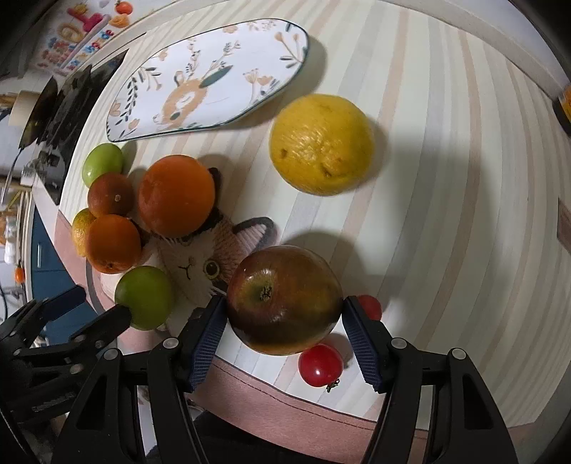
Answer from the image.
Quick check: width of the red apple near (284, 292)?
Maybe 58 mm.
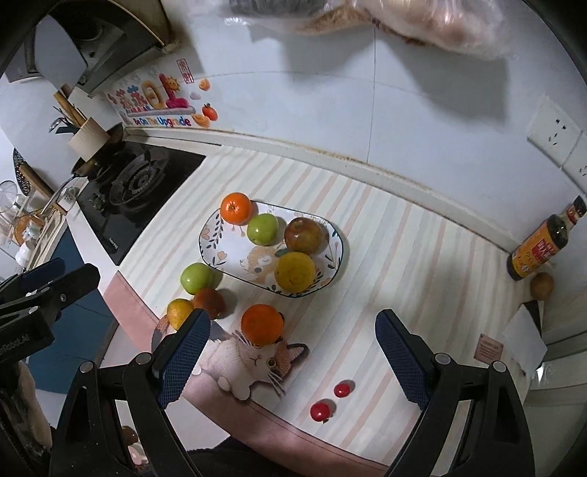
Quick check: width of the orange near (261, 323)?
Maybe 63 mm.
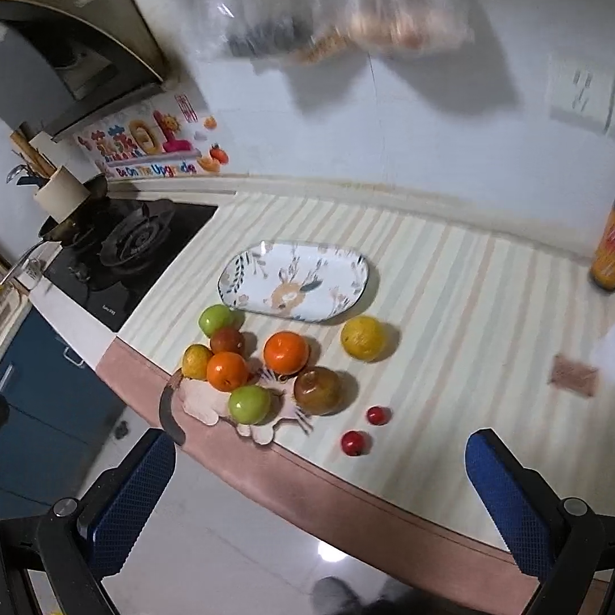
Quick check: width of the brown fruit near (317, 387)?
Maybe 60 mm.
